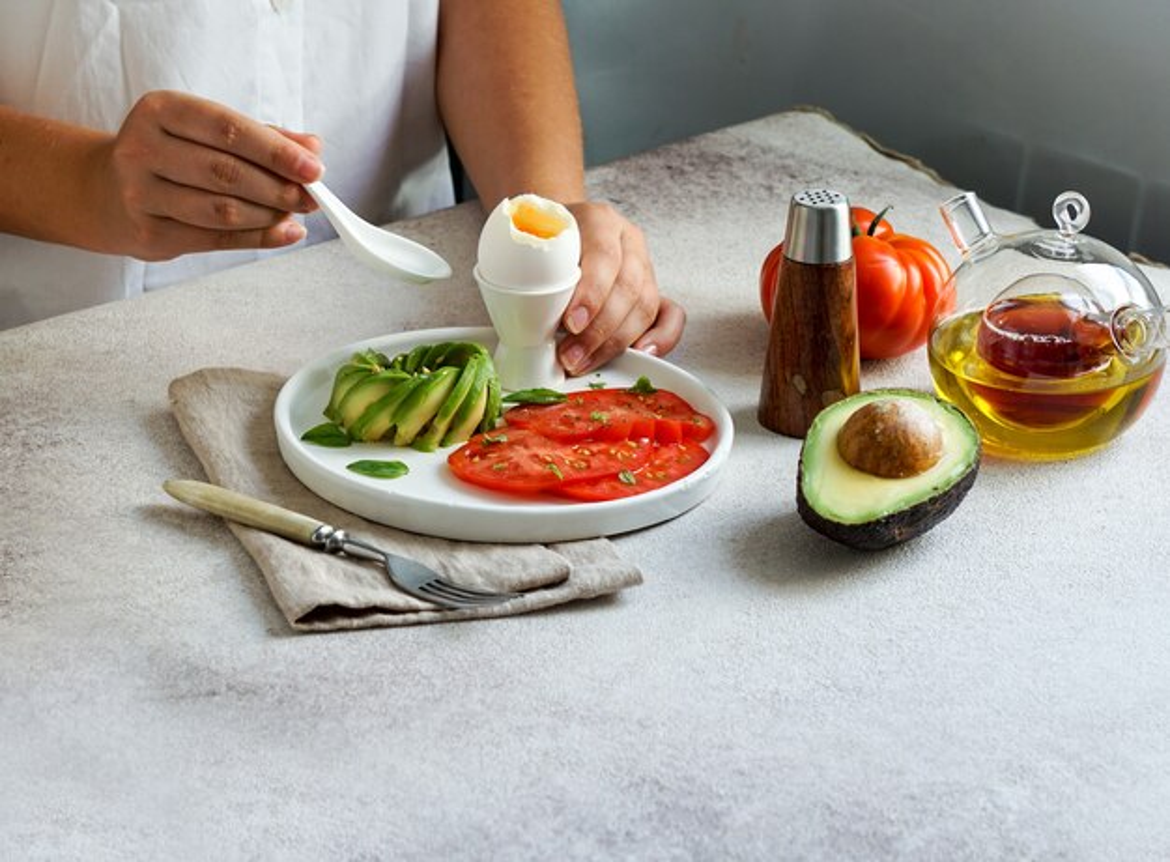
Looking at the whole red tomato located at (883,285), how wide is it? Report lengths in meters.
0.092m or so.
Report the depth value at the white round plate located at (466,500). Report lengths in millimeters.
Close to 999mm.
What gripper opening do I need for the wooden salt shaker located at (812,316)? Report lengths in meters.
About 0.039m across.
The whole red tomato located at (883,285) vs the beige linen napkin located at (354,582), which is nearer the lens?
The beige linen napkin is closest.
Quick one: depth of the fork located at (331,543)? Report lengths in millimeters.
I'd estimate 974mm.
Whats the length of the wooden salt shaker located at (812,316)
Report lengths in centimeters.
I'd put the wooden salt shaker located at (812,316) at 11.3cm.
